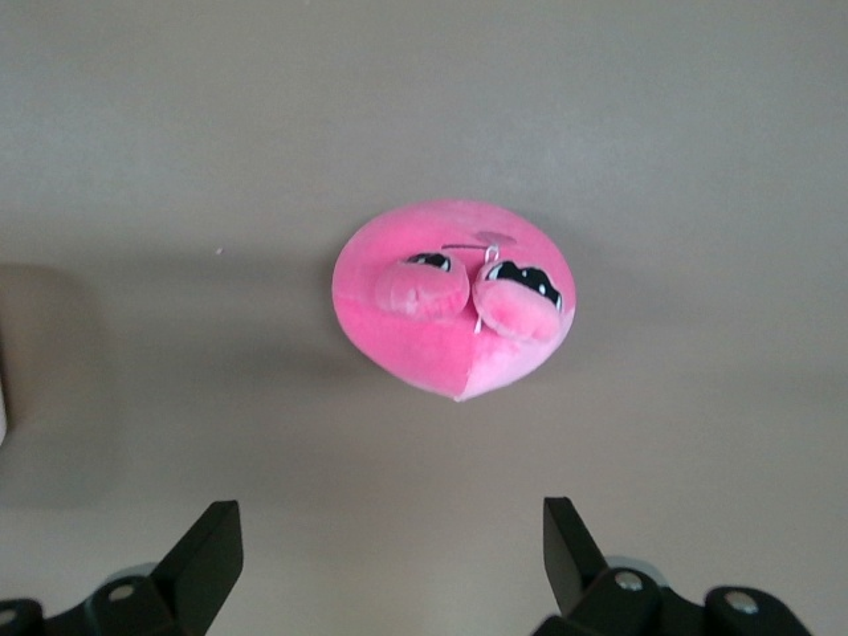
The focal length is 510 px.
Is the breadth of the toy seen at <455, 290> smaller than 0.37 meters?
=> Yes.
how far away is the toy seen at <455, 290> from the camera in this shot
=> 11.2 inches.
